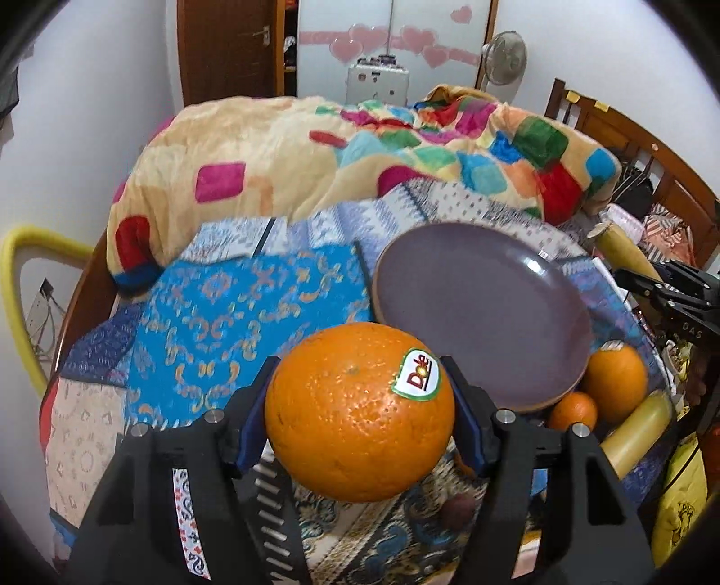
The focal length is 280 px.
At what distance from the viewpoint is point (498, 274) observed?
0.783ft

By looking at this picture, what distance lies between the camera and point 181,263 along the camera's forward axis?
28.2 cm

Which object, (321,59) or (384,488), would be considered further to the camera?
(321,59)

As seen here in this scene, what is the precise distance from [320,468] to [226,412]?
34 millimetres

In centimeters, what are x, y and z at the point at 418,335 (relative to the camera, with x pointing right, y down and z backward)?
(4.0, 3.1, -18.7)

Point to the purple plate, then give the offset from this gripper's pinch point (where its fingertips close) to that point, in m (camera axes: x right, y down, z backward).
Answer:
(486, 315), offset (0.102, -0.015, -0.077)

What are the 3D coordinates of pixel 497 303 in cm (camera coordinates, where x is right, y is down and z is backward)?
(11.6, 1.2, -21.6)

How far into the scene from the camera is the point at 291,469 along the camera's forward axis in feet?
0.225

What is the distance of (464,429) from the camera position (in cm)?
7.6

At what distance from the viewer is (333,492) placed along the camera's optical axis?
64 millimetres

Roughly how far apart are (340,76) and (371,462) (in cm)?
204.5

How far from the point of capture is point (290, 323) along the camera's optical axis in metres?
0.201

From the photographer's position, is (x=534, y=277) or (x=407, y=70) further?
(x=407, y=70)

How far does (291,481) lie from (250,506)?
3.1 cm

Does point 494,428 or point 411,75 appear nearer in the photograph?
point 494,428

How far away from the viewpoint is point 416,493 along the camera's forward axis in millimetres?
125

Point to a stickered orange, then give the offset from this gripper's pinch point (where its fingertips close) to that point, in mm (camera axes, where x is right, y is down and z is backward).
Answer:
[358,412], offset (0, -3, 63)

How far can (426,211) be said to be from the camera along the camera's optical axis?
1.178 ft

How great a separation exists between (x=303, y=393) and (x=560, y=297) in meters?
0.249
